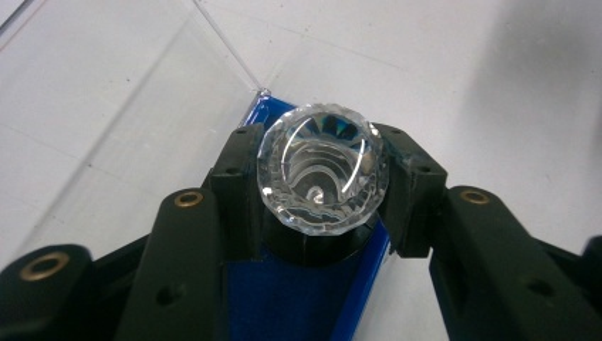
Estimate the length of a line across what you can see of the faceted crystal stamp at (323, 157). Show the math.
Actual span ≈ 3.8 cm
Endpoints: (323, 104), (323, 235)
Span in pixels = 235 - 104 = 131 px
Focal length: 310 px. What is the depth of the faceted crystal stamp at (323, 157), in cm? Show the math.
Depth = focal length · actual span / span in pixels = 310 · 3.8 / 131 = 9.0 cm
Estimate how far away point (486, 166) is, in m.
0.155
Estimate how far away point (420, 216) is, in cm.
8.0
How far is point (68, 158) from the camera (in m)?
0.165
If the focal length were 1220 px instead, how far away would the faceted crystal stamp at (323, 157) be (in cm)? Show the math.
Depth = focal length · actual span / span in pixels = 1220 · 3.8 / 131 = 35.4 cm
